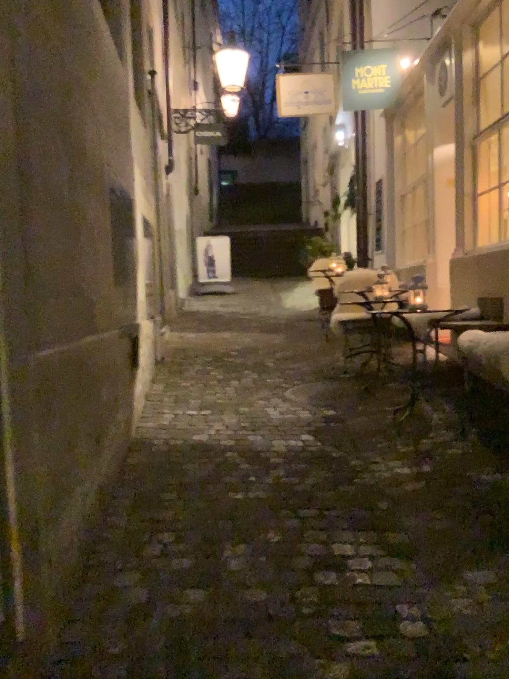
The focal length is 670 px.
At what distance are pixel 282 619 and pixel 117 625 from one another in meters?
0.52

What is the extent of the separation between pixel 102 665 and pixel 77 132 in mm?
1901

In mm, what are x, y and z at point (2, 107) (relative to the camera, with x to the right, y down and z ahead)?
(-627, -576, 1668)

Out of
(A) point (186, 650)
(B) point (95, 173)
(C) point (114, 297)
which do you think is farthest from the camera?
(C) point (114, 297)

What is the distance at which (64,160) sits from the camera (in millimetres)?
2412

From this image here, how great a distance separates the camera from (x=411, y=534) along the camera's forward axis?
8.95 feet

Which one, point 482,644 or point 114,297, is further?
point 114,297

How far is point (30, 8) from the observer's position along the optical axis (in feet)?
6.67

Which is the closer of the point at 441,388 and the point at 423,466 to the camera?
the point at 423,466

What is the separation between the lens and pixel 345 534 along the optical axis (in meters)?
2.72

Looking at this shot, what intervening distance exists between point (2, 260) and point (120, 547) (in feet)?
4.53

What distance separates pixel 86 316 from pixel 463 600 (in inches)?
68.7

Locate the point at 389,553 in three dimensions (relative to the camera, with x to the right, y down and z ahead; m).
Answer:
(0.52, 0.83, 2.57)

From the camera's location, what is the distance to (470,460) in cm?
350

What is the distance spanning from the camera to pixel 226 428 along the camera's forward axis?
4184mm

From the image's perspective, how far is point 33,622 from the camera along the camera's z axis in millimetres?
1741

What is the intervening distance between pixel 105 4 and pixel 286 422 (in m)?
2.63

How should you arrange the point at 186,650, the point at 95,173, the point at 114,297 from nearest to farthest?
the point at 186,650, the point at 95,173, the point at 114,297

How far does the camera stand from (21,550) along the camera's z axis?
1782 millimetres

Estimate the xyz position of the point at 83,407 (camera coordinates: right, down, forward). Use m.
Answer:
(-0.64, 0.25, 2.49)

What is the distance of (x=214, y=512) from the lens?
2922 millimetres

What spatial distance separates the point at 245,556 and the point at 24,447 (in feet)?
3.61
